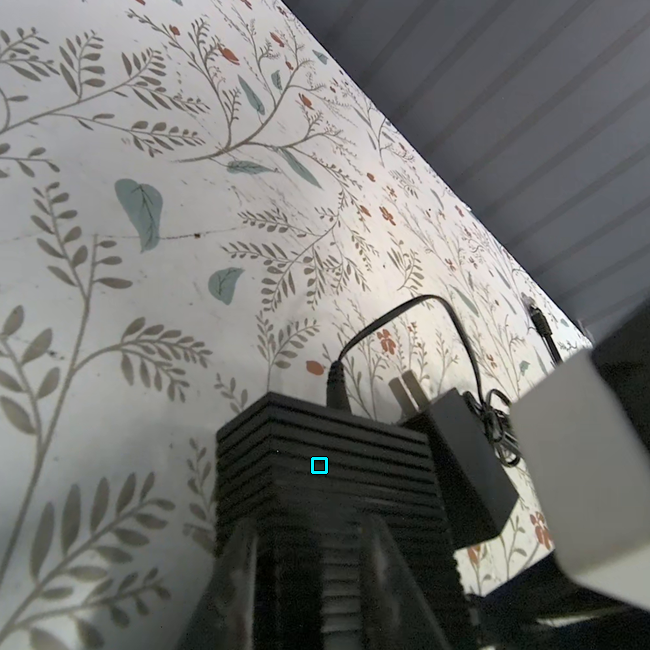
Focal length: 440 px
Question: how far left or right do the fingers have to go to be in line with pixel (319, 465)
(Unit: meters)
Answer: right: 0.004 m

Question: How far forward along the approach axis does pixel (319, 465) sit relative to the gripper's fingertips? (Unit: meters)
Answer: 0.020 m

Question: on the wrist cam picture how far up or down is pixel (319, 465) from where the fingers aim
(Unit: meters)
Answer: up: 0.001 m

